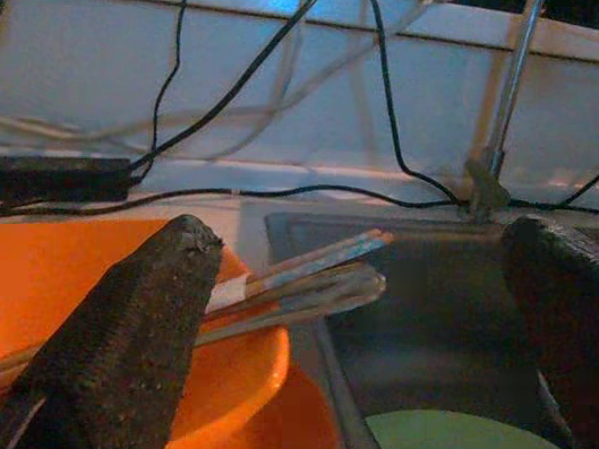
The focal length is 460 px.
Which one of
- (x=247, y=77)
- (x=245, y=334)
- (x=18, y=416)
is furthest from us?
(x=247, y=77)

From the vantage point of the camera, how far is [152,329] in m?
0.072

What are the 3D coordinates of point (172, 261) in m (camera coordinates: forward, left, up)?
(0.083, 0.023, -0.007)

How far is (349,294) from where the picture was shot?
20.4 centimetres

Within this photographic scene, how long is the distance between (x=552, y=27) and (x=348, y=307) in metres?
0.474

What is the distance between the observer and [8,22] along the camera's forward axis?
1.462ft

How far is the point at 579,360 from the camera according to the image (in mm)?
73

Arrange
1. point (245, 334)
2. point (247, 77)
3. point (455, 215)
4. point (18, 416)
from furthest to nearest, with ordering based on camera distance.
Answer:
point (455, 215) > point (247, 77) > point (245, 334) > point (18, 416)

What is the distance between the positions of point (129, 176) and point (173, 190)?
2.02 inches

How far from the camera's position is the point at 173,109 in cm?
49.1

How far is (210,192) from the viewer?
522 millimetres

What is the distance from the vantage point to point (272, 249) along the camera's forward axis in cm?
42.8

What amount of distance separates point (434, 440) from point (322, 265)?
0.287 m

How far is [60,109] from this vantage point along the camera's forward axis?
0.483 m

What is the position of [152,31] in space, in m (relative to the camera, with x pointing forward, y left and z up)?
(0.461, 0.148, 0.195)

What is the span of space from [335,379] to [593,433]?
221mm

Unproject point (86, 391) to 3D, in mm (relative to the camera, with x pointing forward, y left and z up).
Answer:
(58, 26, -20)

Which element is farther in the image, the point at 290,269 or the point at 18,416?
the point at 290,269

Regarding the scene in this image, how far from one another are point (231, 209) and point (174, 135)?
102mm

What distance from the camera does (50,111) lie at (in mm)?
483

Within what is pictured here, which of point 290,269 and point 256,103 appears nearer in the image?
point 290,269

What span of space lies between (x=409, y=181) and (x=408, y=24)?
0.606 ft

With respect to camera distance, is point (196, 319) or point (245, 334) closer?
point (196, 319)
